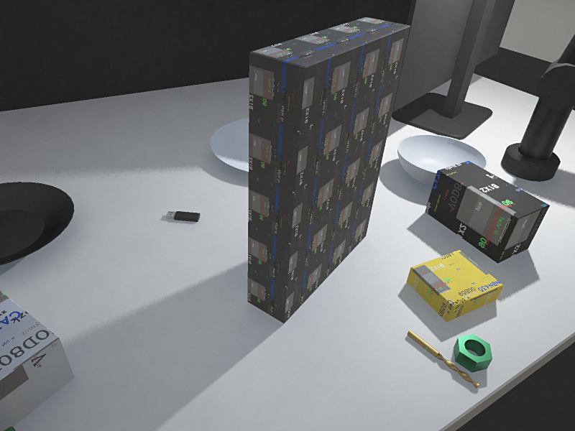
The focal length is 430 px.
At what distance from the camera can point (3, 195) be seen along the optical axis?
2.008 feet

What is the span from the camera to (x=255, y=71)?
338mm

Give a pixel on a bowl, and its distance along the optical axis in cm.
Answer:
(435,155), 79.4 cm

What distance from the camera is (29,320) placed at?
0.384m

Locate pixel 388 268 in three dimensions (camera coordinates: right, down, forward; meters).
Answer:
(0.131, 0.068, 0.558)

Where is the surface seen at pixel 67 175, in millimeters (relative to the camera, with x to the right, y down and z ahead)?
(-354, -64, 692)

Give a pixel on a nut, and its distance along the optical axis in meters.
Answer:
[475, 347], 0.454 meters

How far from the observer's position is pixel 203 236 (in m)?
0.588

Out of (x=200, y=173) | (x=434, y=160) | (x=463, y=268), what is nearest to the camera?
(x=463, y=268)

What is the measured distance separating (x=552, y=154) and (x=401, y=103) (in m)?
0.292

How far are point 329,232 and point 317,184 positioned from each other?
93 millimetres

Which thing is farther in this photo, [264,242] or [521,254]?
[521,254]

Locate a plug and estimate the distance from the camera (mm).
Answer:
(183, 216), 609 mm

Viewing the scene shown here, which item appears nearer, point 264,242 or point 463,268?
point 264,242

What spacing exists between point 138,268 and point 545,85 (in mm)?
677

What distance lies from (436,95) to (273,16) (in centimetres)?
45.4

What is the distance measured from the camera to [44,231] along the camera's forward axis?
569 millimetres

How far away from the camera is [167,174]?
2.342ft

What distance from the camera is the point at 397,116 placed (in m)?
0.952

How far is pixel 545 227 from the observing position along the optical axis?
0.654 meters
